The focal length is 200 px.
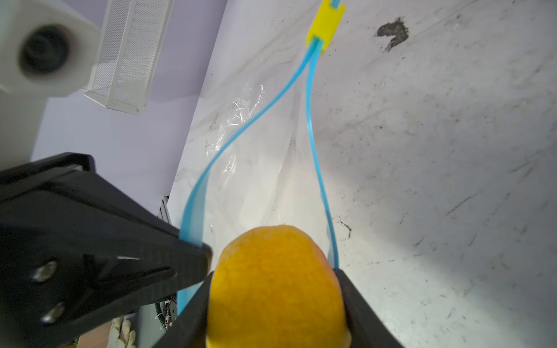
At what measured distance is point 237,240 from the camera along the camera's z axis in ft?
0.269

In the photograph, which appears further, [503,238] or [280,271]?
[503,238]

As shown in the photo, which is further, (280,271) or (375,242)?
(375,242)

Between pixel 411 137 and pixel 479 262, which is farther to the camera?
pixel 411 137

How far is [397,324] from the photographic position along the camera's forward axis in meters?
0.130

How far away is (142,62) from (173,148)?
272 mm

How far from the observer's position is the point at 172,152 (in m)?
0.640

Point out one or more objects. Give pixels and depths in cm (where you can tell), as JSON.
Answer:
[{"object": "yellow-orange fruit", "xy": [277, 286], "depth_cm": 6.6}, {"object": "yellow slider", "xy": [325, 27]}]

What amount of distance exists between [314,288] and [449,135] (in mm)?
133

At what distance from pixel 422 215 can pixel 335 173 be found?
0.244 ft

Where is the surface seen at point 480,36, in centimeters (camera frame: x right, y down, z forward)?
(13.4, -8.0, 12.6)

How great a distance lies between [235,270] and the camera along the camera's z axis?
2.77 inches

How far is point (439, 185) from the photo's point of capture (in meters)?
0.128

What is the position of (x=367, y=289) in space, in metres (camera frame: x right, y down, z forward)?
(0.070, 0.086, 0.148)

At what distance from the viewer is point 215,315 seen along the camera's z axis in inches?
2.61

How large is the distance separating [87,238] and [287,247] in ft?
0.265

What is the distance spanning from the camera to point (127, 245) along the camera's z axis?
0.279ft

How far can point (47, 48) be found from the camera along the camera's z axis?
72mm
